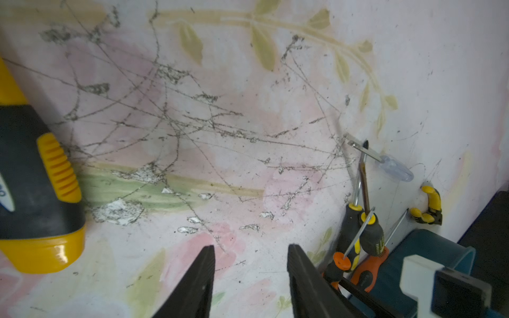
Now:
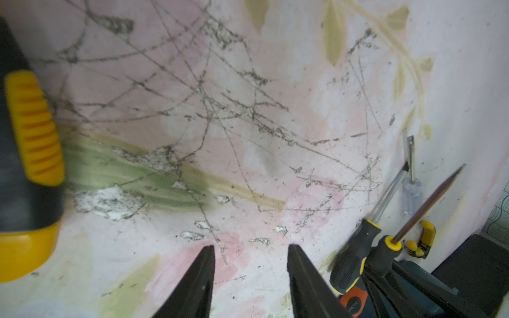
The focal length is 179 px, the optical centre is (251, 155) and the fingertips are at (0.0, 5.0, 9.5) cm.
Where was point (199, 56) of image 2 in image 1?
[159, 93]
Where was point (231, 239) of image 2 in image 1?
[223, 228]
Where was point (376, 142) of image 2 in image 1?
[337, 122]
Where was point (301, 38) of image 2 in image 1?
[236, 59]
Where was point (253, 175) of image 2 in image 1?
[227, 172]
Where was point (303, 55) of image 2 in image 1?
[242, 71]
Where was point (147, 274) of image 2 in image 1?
[158, 266]
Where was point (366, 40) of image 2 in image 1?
[295, 44]
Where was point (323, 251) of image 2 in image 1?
[317, 230]
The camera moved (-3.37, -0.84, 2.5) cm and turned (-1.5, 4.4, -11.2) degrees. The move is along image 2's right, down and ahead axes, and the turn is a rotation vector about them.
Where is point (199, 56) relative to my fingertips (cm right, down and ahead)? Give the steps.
In image 1: (159, 93)
Lens distortion: small
Without the rotation = (159, 93) rotated by (1.5, -4.4, 11.2) degrees = (155, 66)
Disparity in x = 155 - 199 = -44 px
Pixels from centre = 155 - 251 = -96 px
Depth = (focal length * move right - pixels from centre * move ahead) / disparity = (179 * (-3.37) - (-96) * 2.5) / (-44) = (-603.23 - (-240)) / (-44) = -363.23 / (-44) = 8.3 cm
Right of the camera ≈ -2.4 cm
Down from the camera ≈ -4.3 cm
Offset = (right, down, depth) - fingertips = (-2.4, -4.3, 8.3) - (0.0, 5.0, 9.5) = (-2.4, -9.3, -1.2) cm
Between the fingers? no
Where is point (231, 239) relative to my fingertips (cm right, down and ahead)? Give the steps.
In image 1: (223, 228)
Lens distortion: small
Without the rotation = (223, 228) rotated by (1.5, -4.4, 11.2) degrees = (196, 216)
Disparity in x = 196 - 231 = -35 px
Pixels from centre = 196 - 251 = -55 px
Depth = (focal length * move right - pixels from centre * move ahead) / disparity = (179 * (-3.37) - (-55) * 2.5) / (-35) = (-603.23 - (-137.5)) / (-35) = -465.73 / (-35) = 13.3 cm
Right of the camera ≈ -1.5 cm
Down from the camera ≈ 5.8 cm
Offset = (right, down, depth) - fingertips = (-1.5, 5.8, 13.3) - (0.0, 5.0, 9.5) = (-1.5, 0.8, 3.8) cm
Between the fingers? no
